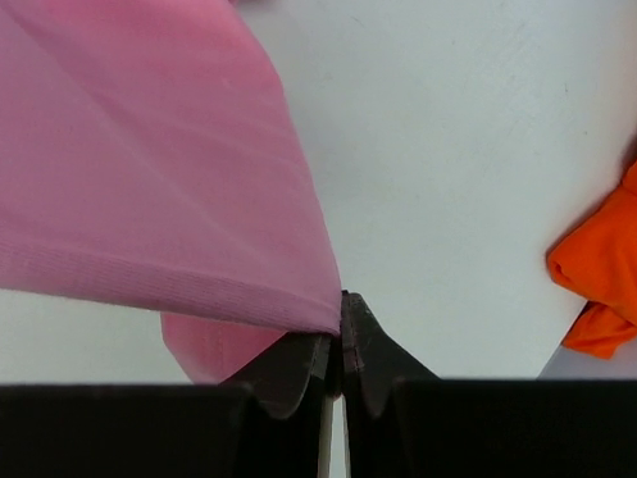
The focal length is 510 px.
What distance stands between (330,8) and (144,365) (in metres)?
0.227

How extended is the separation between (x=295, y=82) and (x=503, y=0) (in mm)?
144

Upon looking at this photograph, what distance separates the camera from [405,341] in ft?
1.266

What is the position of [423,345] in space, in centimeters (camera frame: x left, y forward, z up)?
(-8.3, 39.6, -8.4)

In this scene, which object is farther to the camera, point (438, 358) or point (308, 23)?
point (438, 358)

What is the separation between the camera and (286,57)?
0.264 m

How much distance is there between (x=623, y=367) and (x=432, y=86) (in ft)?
1.205

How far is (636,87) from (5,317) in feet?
1.488

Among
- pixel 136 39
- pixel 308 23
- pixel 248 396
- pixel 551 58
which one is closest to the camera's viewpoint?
pixel 248 396

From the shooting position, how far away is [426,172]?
33.0 centimetres

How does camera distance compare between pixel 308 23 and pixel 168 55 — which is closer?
pixel 168 55

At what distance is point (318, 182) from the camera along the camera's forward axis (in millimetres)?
301

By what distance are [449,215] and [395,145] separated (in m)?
0.074

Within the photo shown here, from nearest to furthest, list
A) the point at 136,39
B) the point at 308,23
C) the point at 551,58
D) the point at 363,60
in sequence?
the point at 136,39, the point at 308,23, the point at 363,60, the point at 551,58

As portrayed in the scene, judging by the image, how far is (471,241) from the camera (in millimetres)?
372

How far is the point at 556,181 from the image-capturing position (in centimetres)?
38.6

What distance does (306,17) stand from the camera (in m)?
0.260

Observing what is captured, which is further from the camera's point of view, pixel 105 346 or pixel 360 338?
pixel 105 346

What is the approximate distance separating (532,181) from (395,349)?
0.322 m

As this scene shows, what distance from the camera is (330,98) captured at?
28.3 centimetres

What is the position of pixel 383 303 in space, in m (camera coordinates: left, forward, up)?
(-0.047, 0.360, -0.046)

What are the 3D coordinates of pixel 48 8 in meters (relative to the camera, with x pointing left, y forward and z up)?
(0.103, 0.193, 0.088)

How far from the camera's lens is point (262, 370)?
0.086 m
